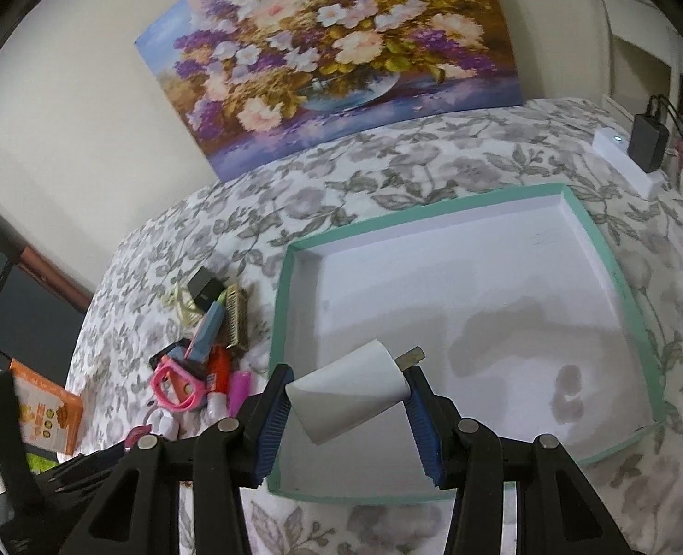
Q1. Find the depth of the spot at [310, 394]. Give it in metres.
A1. About 0.097 m.

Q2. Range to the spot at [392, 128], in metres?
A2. I'd say 0.411 m.

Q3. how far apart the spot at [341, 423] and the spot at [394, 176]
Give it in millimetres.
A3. Approximately 306 mm.

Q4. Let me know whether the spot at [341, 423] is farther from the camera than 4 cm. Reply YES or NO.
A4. YES

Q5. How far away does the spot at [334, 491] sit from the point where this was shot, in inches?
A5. That's 6.6 in.

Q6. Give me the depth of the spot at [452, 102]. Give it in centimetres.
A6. Close to 37.3 cm.

